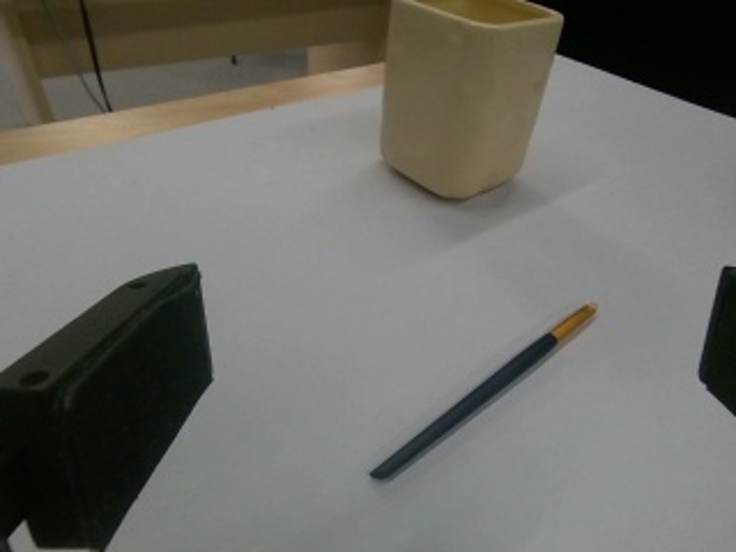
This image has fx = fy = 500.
Relative to the camera, the surface at column 185, row 182 is deeper than the surface at column 139, row 242 by 4.9 centimetres.
Relative to the camera, the surface at column 295, row 113 is deeper than the surface at column 428, row 359 by 19.3 centimetres.
Relative to the camera, the surface at column 495, row 297 is deeper than the surface at column 527, row 454 by 6.8 centimetres.
Relative to the camera, the surface at column 376, row 47 is deeper than the pencil @ column 484, row 389 by 172.1 centimetres.
The estimated distance from the pencil @ column 484, row 389 to the surface at column 376, row 47 is 195.8 centimetres.
The estimated distance from the surface at column 185, row 182 to the surface at column 139, row 242 is 6.4 centimetres.
A string stretched from the surface at column 495, row 297 to the surface at column 428, row 359 would measure 5.9 centimetres.
